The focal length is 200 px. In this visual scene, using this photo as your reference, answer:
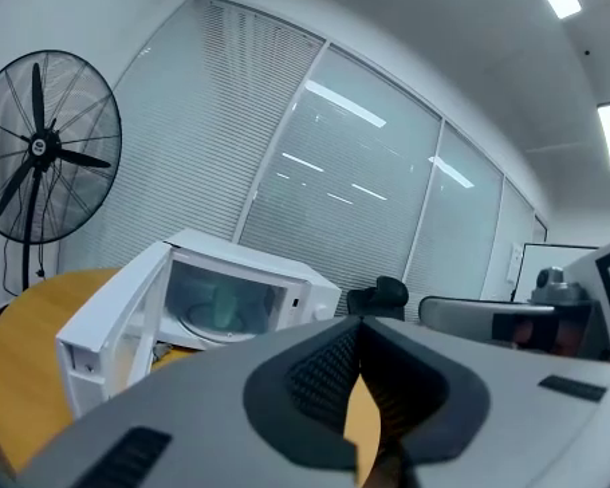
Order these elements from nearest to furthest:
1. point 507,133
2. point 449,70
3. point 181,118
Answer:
point 181,118
point 449,70
point 507,133

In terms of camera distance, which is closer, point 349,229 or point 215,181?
point 215,181

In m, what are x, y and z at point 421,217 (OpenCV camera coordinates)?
(0.832, -0.179, 1.281)

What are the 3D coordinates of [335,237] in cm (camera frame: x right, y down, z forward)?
(17.8, -3.4, 117.7)

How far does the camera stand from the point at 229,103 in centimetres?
98.8

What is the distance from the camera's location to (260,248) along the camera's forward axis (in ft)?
3.628

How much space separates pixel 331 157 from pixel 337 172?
3.73 inches

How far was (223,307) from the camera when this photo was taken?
669 mm

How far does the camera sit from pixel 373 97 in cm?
112.6

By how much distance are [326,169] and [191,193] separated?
2.456 ft

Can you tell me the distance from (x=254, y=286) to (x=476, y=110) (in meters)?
2.541

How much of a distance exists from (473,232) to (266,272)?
6.138 ft

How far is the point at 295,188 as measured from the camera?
1.106 meters

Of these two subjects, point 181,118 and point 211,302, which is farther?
point 181,118

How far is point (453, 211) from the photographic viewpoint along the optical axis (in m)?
1.356

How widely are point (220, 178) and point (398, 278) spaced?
1265 millimetres

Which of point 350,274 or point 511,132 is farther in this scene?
point 511,132

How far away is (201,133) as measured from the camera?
38.76 inches

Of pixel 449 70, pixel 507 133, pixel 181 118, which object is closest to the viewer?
pixel 181 118

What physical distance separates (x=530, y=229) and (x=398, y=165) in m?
2.547

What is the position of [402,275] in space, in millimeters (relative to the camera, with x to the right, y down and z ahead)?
(672, 236, 1300)

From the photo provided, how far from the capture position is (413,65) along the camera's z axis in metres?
1.156

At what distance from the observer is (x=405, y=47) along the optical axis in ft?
3.678
